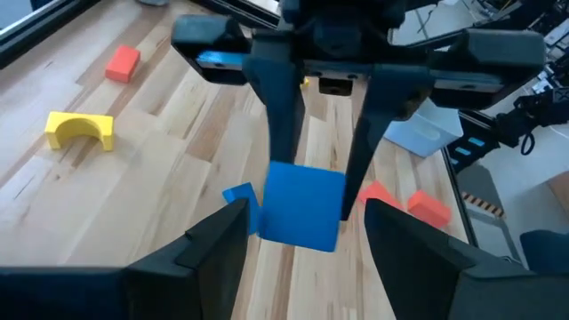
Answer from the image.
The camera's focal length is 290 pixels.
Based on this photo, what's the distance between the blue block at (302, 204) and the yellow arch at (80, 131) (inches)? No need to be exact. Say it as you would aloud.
thirteen inches
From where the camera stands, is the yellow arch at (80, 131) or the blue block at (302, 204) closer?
the blue block
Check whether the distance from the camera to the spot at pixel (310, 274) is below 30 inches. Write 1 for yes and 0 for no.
1
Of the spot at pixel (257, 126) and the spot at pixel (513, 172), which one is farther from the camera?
the spot at pixel (513, 172)
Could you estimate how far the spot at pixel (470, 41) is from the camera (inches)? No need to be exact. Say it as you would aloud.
six inches
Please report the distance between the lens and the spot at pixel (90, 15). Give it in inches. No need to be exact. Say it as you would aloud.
eighteen inches
